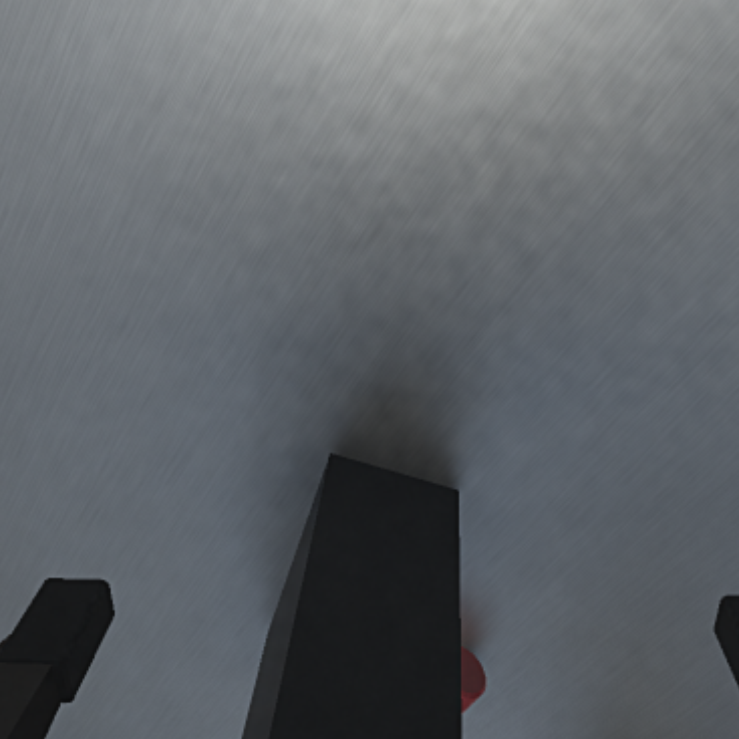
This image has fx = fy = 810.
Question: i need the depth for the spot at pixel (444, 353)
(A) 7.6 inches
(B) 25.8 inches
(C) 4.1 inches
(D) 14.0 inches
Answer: A

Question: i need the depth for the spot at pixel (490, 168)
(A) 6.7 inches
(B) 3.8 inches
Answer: A

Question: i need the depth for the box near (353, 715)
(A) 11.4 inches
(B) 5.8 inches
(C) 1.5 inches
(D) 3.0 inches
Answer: B

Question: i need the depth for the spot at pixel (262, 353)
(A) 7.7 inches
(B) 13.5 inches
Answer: A

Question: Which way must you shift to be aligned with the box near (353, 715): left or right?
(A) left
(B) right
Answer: A

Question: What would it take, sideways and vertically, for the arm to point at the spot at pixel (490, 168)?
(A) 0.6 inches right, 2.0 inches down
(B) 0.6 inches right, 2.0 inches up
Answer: B

